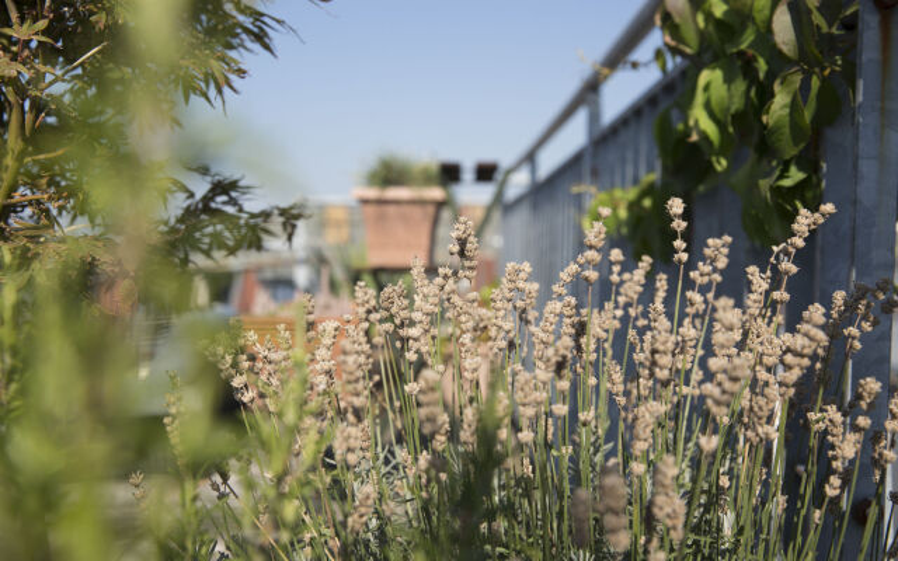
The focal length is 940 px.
- the dry seed head seen at [613, 507] z-depth: 19.6 in
- the ivy leaf on wall seen at [786, 117] z-depth: 29.5 in
- max dimension of the dry seed head seen at [613, 507]: 1.9 in
- object width the dry seed head seen at [613, 507]: 0.6 in
